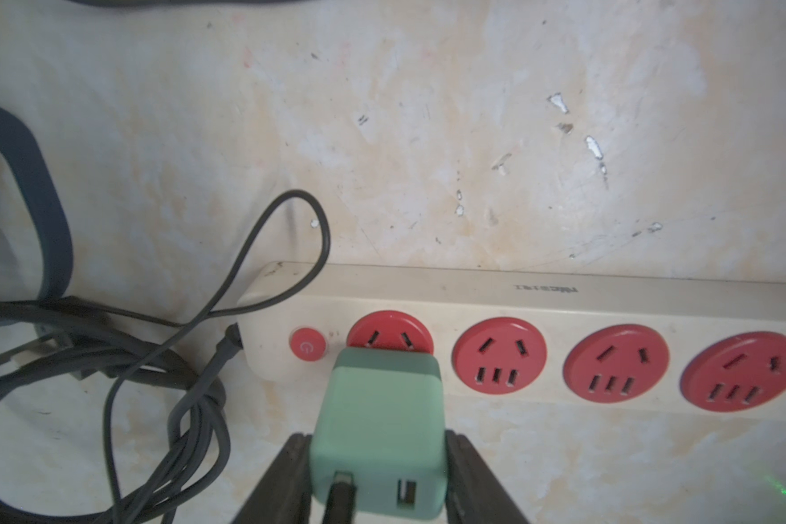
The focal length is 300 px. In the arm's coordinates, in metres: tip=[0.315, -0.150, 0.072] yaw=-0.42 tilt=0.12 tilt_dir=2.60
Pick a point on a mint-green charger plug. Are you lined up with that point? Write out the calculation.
Mint-green charger plug: pixel (381, 407)
Spot straight below the gripper: (368, 440)
Offset right in the image ~ 0.004 m
Offset up in the image ~ 0.013 m
Image right, in the arm's axes = (cos(yaw), sin(yaw)) = (cos(-0.42), sin(-0.42)) = (0.913, -0.408)
Image up, in the arm's axes = (-sin(yaw), cos(yaw)) = (0.408, 0.913)
Move = offset right * image right + offset up * image up = 0.004 * (0.913, -0.408) + 0.013 * (0.408, 0.913) = (0.009, 0.010) m
New position = tip + move = (0.315, -0.150) + (0.009, 0.010) = (0.324, -0.140) m
Distance to move = sqrt(0.009**2 + 0.010**2) = 0.013 m
Lined up (within 0.02 m)? 0.013 < 0.02, so yes
